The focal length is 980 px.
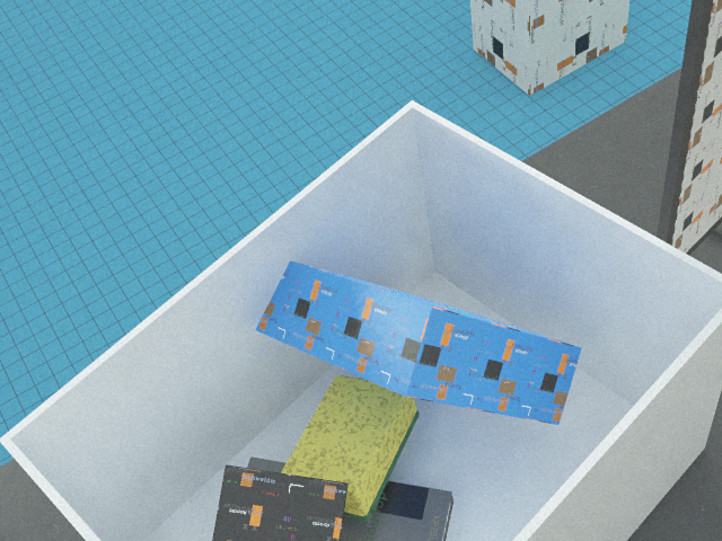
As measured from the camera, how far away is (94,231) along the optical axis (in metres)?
2.180

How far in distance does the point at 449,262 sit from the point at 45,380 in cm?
127.8

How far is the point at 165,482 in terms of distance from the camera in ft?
2.626

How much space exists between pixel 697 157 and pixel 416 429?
33.7 centimetres

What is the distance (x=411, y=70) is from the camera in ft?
7.731

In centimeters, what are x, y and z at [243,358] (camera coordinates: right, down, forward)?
(-9.5, 7.2, 79.0)

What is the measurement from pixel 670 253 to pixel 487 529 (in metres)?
0.275

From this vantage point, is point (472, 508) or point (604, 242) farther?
point (472, 508)

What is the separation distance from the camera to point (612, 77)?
224.4 cm

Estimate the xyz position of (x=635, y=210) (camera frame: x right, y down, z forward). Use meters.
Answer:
(0.272, -0.060, 0.968)

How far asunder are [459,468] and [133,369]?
29.0 cm

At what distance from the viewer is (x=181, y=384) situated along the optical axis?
747 mm

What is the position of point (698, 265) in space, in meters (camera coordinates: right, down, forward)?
(0.224, -0.003, 0.648)

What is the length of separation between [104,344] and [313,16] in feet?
3.477

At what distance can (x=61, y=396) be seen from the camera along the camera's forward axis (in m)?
0.658

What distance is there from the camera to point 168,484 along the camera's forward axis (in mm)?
805

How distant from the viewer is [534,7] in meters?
2.054

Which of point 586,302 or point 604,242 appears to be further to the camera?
point 586,302

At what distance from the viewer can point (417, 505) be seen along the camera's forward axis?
2.574 feet

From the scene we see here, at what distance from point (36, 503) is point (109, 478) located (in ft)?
0.528
